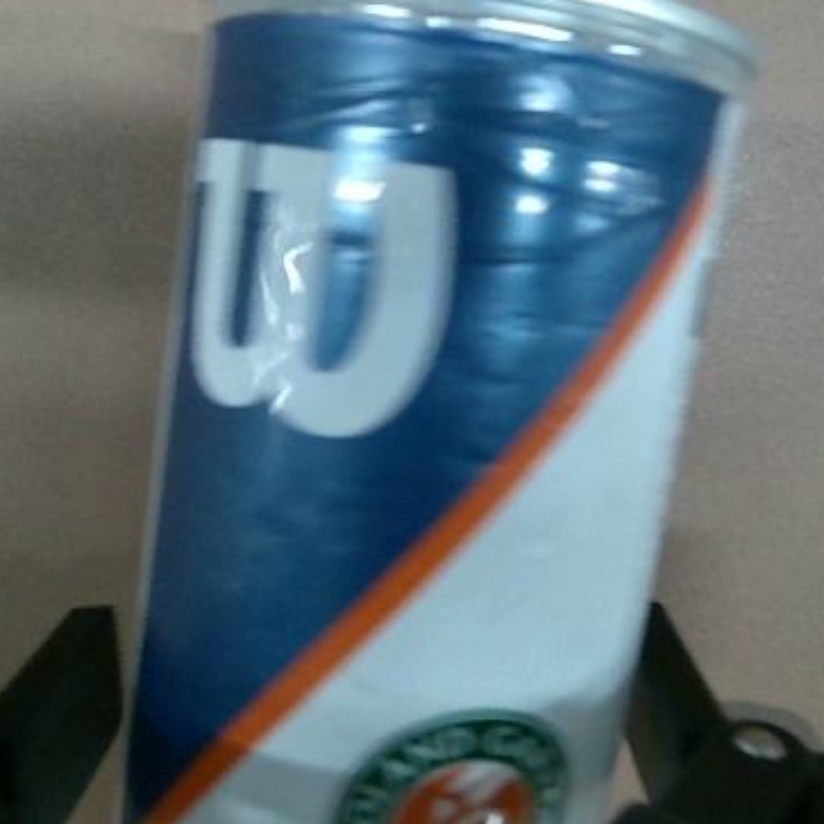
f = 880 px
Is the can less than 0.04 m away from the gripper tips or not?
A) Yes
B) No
B
